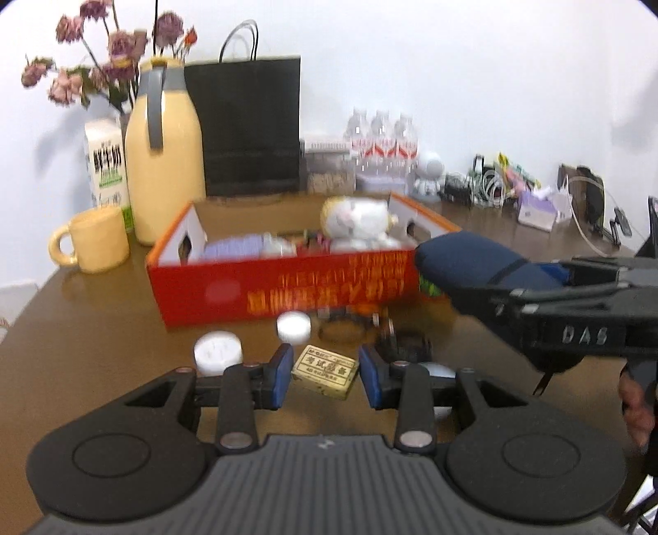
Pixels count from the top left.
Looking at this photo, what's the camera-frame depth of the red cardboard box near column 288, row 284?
Somewhere near 0.272 meters.

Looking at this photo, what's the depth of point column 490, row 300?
Somewhere near 0.164 meters.

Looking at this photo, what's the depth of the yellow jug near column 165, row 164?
Somewhere near 0.406 meters.

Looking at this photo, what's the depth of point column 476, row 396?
Somewhere near 0.075 meters.

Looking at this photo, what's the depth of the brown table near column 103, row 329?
Somewhere near 0.257 meters.

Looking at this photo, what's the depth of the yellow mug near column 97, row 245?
Somewhere near 0.355 meters.

